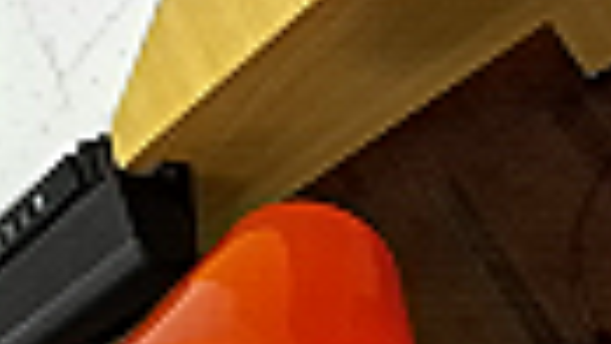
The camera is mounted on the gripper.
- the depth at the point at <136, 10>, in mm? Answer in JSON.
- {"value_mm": 360}
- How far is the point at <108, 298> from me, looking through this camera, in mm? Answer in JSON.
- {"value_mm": 343}
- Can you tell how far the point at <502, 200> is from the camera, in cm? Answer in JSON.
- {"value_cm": 100.7}
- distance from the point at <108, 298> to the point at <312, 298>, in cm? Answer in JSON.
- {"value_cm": 23.0}
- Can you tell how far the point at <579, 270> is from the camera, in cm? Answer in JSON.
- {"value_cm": 92.6}
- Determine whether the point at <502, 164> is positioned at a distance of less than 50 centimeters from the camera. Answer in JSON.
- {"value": false}
